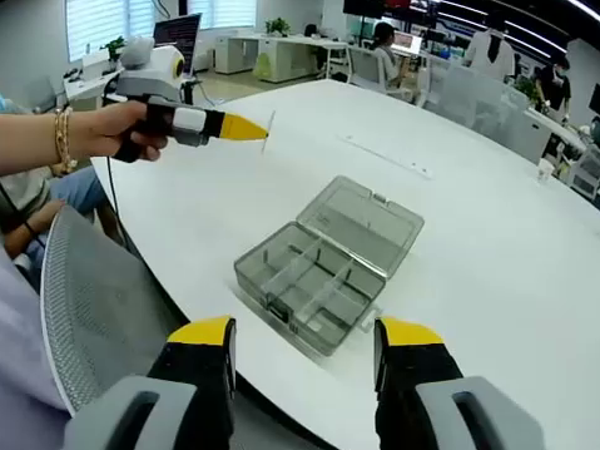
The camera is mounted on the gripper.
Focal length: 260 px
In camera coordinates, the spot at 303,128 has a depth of 74.6 cm.
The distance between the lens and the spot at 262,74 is 369.2 cm.
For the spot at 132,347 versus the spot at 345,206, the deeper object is the spot at 345,206.
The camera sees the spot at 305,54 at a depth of 373.6 cm.
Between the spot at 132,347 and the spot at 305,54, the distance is 460.6 cm.
